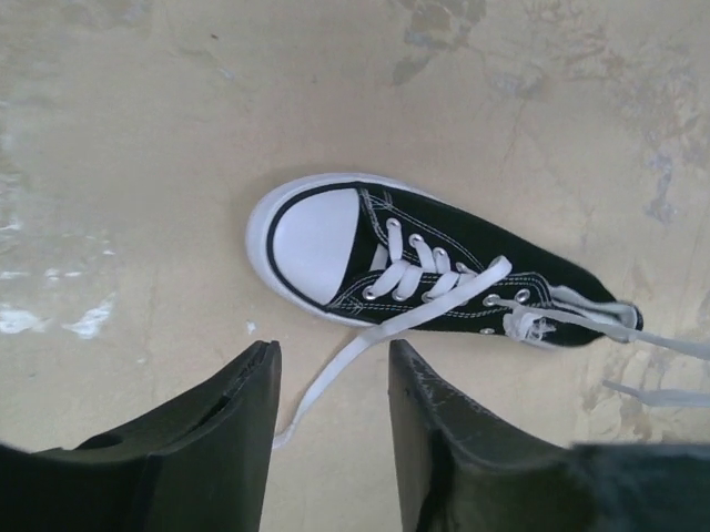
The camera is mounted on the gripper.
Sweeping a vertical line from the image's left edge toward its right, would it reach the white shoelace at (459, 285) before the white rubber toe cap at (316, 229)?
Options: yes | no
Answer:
no
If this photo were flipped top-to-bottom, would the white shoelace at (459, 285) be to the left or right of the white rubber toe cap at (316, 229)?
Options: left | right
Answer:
right
